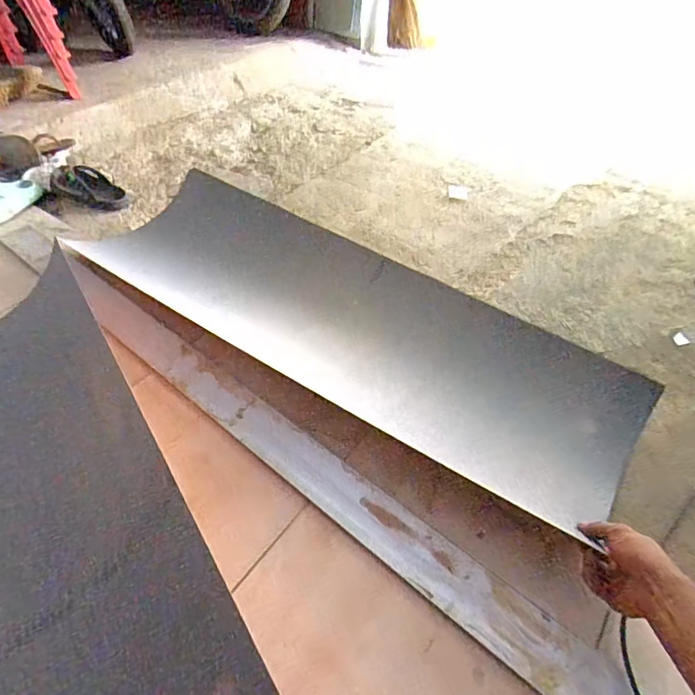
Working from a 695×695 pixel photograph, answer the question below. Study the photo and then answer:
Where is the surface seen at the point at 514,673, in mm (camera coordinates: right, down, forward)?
(194, 377, 545)

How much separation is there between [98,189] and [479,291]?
1073 mm

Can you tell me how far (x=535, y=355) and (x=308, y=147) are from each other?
113.3cm

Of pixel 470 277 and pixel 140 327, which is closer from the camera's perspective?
pixel 140 327

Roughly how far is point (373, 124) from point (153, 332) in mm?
1215

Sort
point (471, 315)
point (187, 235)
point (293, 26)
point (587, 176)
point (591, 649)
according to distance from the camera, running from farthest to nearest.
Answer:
point (293, 26)
point (587, 176)
point (187, 235)
point (471, 315)
point (591, 649)

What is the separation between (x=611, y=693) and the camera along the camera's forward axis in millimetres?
532

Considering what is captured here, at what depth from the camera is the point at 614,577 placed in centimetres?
55.6

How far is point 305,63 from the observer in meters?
2.111

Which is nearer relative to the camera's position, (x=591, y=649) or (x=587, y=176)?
(x=591, y=649)

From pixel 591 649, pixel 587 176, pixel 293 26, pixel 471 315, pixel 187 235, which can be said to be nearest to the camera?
pixel 591 649

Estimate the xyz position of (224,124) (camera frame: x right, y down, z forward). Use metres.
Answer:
(-0.449, -0.813, 1.713)

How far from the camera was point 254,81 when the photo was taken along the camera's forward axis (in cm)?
196.4

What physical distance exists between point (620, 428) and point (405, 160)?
106.1cm

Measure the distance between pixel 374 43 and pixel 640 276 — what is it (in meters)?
1.765

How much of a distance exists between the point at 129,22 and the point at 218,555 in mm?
2009

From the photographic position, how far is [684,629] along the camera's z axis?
45.1cm

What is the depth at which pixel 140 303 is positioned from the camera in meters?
0.955

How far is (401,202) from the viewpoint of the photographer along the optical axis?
1.317m

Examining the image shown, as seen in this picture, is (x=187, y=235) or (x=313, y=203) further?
(x=313, y=203)

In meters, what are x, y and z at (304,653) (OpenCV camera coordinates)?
(-0.052, 0.368, 0.567)

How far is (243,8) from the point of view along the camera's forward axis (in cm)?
212.4

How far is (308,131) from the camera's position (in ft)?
5.536
